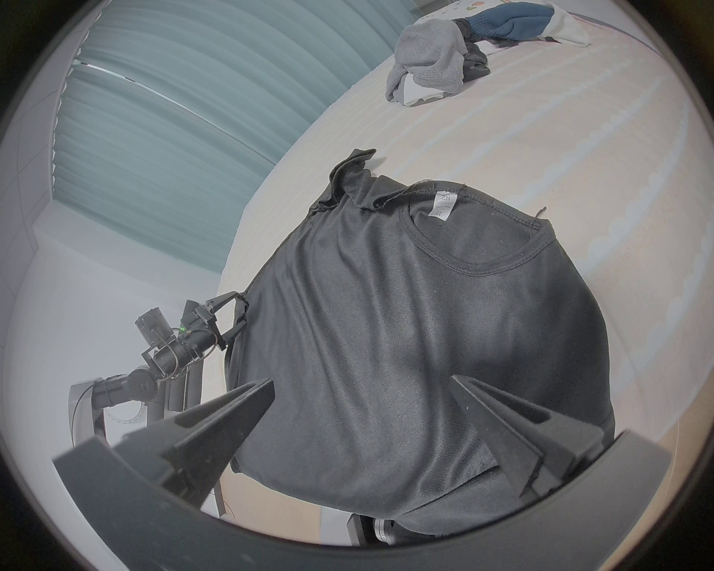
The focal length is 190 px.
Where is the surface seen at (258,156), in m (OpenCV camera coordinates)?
(-0.759, -0.997, 1.215)

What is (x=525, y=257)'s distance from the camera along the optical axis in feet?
0.362

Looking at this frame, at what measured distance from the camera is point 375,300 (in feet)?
0.628

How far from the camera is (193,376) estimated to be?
4.692ft

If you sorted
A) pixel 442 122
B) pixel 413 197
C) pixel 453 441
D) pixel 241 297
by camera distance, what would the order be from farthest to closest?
pixel 241 297
pixel 442 122
pixel 413 197
pixel 453 441

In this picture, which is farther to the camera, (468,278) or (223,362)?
(223,362)

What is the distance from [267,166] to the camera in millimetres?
1298

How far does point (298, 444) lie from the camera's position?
188mm

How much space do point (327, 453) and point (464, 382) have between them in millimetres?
173

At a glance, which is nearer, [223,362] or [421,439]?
[421,439]

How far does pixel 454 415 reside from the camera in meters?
0.110

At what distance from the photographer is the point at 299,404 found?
0.690 ft

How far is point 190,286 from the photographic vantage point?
183.1 cm

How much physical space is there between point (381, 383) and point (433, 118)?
0.372 metres

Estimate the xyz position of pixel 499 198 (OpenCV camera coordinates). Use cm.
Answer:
(12.9, -7.9, 13.9)

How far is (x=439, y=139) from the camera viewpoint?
20.9 cm

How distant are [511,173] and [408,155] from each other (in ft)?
0.490

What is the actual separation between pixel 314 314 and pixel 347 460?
17.1cm

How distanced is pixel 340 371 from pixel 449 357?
0.110 metres

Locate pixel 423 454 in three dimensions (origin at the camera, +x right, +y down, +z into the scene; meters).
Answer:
(0.050, 0.125, 0.109)

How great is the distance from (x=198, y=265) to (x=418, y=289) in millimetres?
2734

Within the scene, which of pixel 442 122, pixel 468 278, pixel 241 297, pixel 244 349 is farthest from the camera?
pixel 241 297

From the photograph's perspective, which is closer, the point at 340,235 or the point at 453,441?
the point at 453,441
